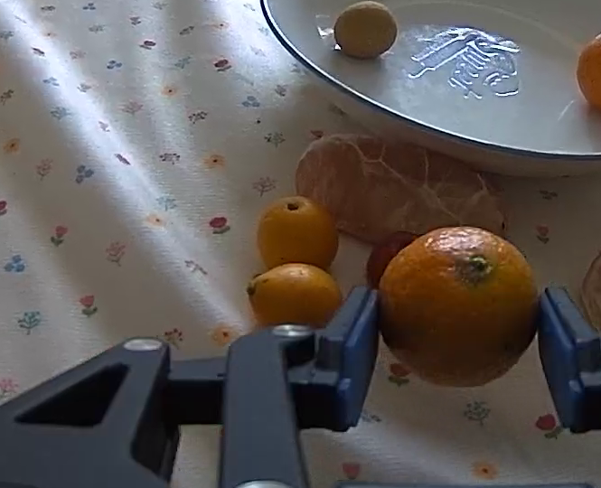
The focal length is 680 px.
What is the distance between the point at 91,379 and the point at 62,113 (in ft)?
0.591

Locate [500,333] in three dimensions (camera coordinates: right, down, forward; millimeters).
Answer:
(41, 19, 136)

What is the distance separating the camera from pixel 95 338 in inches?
7.84

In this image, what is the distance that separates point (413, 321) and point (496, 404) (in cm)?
6.8

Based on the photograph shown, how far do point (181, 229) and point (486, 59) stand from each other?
0.175 metres

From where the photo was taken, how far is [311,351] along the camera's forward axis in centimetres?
11.3

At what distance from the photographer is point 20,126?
253 mm

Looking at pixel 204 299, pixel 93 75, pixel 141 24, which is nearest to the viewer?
pixel 204 299

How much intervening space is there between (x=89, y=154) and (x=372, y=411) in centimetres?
13.5

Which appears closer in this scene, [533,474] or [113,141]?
[533,474]

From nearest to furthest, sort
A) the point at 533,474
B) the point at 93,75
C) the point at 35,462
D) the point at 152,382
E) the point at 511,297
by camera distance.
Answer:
the point at 35,462 → the point at 152,382 → the point at 511,297 → the point at 533,474 → the point at 93,75

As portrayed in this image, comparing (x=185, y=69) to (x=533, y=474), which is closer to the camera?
(x=533, y=474)

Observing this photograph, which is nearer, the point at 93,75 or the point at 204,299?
the point at 204,299

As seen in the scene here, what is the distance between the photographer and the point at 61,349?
7.69 inches

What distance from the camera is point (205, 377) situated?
10.0cm

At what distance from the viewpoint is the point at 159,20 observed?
324mm

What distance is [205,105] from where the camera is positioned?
27.7cm

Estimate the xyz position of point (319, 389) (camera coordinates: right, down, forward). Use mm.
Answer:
(2, 23, 106)

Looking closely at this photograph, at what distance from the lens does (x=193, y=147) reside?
262mm

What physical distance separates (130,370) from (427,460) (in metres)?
0.106

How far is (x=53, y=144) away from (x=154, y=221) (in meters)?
0.058

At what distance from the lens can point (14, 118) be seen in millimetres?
256

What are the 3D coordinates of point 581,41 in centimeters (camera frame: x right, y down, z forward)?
(14.5, -10.5, 31.8)
